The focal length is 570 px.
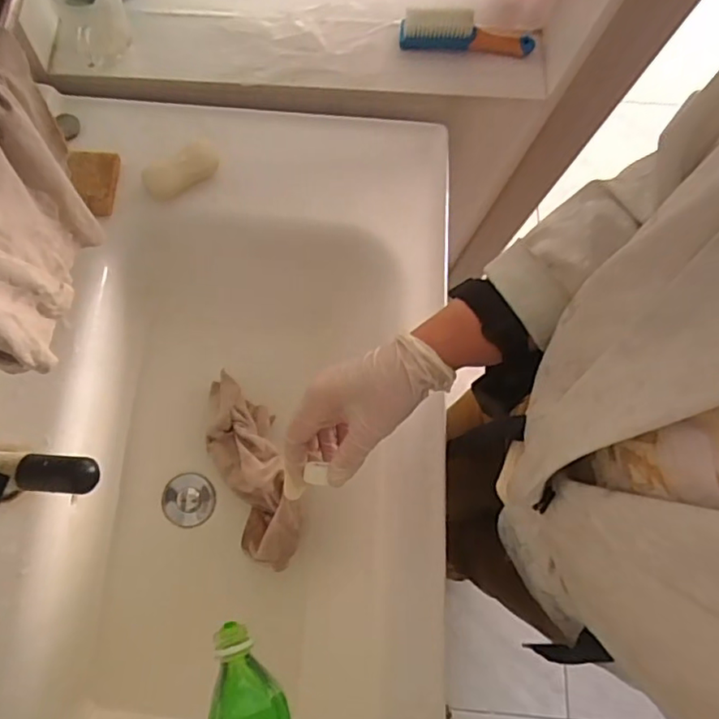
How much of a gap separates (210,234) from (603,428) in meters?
0.49

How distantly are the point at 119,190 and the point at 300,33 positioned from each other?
0.947 ft

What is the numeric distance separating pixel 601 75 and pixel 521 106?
85 millimetres

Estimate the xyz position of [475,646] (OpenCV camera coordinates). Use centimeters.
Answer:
(24.3, 63.3, 131.5)

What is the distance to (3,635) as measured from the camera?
485 mm

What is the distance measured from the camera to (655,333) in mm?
275

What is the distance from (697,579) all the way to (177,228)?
0.57 metres

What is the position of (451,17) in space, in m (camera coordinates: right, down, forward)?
(0.100, -0.396, 0.669)

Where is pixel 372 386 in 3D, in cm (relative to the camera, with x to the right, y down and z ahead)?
(0.6, 1.8, 40.7)

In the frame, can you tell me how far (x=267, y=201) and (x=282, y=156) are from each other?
6.0 cm

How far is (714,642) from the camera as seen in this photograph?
0.837 ft

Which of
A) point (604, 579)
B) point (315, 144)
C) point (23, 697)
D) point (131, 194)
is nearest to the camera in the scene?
point (604, 579)

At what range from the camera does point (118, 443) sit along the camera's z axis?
58.8cm

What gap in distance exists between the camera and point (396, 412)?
0.41 metres

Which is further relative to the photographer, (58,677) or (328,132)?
(328,132)

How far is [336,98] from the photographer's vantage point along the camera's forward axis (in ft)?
2.23

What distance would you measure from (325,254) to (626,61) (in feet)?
1.23

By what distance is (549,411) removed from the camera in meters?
0.34

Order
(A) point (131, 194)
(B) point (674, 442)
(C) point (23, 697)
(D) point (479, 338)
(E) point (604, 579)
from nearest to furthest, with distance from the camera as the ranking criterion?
1. (B) point (674, 442)
2. (E) point (604, 579)
3. (D) point (479, 338)
4. (C) point (23, 697)
5. (A) point (131, 194)

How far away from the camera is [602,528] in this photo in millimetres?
308

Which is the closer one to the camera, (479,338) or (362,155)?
(479,338)

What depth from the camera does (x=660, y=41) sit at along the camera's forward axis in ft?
2.02

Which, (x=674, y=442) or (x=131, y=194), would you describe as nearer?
(x=674, y=442)
